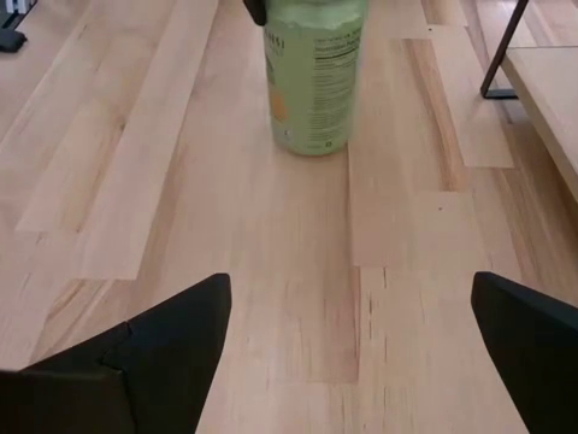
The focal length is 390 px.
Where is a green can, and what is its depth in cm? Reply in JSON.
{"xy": [313, 29], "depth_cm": 22.3}
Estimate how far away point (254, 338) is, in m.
0.229
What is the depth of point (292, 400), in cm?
21.1
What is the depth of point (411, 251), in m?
0.265
